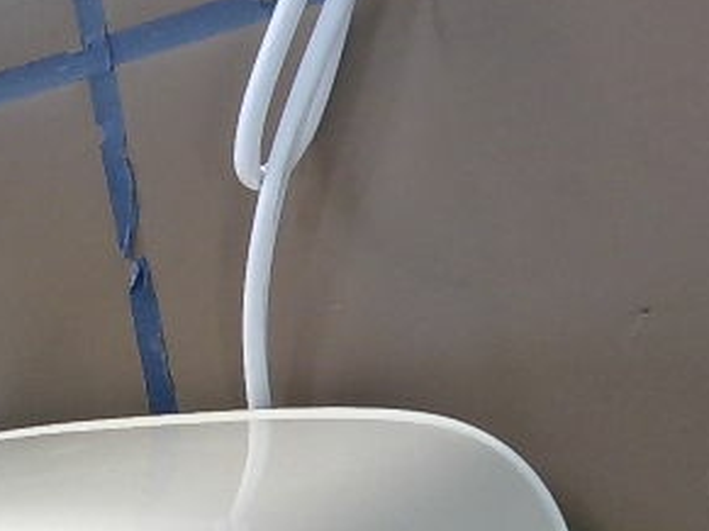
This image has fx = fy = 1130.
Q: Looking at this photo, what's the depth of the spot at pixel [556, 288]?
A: 31.1 centimetres
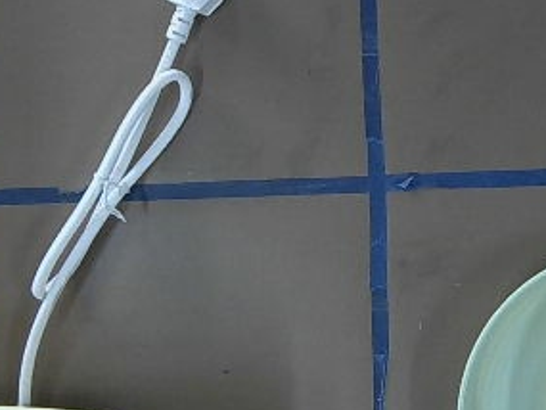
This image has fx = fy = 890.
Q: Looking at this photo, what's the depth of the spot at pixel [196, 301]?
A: 54.6 centimetres
